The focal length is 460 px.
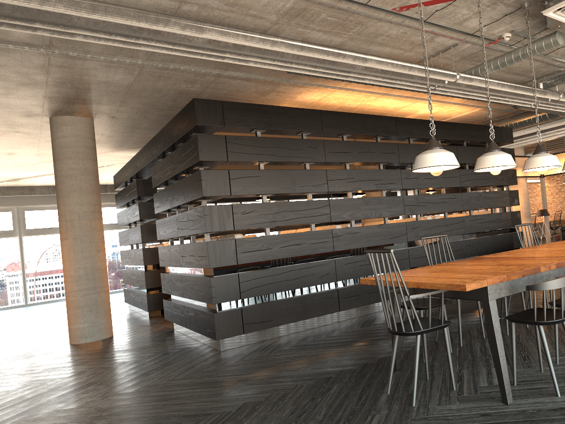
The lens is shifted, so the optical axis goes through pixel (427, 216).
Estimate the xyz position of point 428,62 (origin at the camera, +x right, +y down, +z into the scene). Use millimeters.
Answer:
(-2, -1874, 5589)

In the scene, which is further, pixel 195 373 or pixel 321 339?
pixel 321 339

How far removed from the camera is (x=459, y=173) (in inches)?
296

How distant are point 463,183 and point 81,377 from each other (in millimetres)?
5432

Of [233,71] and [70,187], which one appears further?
[70,187]

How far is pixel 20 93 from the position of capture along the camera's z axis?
525cm

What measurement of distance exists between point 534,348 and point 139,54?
4683 millimetres

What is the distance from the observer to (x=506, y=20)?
459 cm

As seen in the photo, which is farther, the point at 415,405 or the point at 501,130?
the point at 501,130

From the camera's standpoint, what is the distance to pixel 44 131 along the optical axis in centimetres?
692

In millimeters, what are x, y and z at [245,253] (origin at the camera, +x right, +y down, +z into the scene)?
(-2053, 410, 5157)

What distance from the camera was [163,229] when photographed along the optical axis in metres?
6.41

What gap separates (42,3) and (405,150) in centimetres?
451

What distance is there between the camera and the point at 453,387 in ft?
10.4

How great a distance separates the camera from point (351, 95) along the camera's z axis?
666 centimetres

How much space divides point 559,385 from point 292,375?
218 centimetres

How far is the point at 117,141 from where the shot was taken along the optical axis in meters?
8.01

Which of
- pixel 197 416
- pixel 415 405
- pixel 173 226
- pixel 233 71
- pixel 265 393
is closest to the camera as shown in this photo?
pixel 415 405

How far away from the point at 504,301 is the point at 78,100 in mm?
5677

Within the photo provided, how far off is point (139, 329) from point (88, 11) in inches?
213

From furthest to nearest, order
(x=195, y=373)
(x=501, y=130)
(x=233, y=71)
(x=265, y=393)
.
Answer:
(x=501, y=130), (x=233, y=71), (x=195, y=373), (x=265, y=393)

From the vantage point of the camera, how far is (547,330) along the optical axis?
14.7 feet

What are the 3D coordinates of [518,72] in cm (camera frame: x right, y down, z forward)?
(124, -199, 633)
